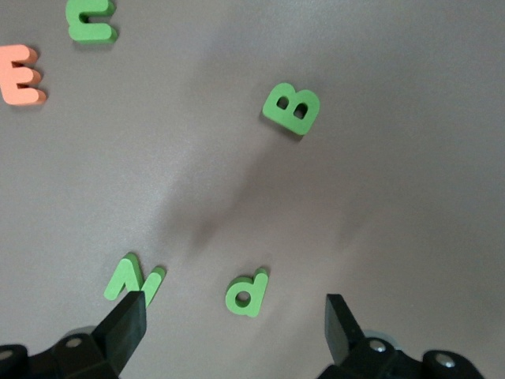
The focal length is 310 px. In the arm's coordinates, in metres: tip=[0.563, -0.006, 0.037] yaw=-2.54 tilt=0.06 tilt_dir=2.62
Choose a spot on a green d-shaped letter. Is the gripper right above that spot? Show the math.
Green d-shaped letter: pixel (247, 293)
Where the gripper would land: (237, 279)
Offset right in the picture ≈ 0.007 m
Offset up in the picture ≈ -0.013 m
Picture right, in the arm's axes = (cos(yaw), sin(yaw)) = (cos(-2.54), sin(-2.54)) = (-0.824, -0.566)
Picture up, in the arm's axes = (-sin(yaw), cos(yaw)) = (0.566, -0.824)
Move = offset right · picture right + offset up · picture up = 0.007 · (-0.824, -0.566) + (-0.013) · (0.566, -0.824) = (-0.013, 0.007) m
Target = tip + move = (0.563, -0.006) + (-0.013, 0.007) = (0.550, 0.001) m
Distance to move = √((-0.013)² + 0.007²) = 0.015 m
Lined up (within 0.02 m)? 0.015 < 0.02, so yes
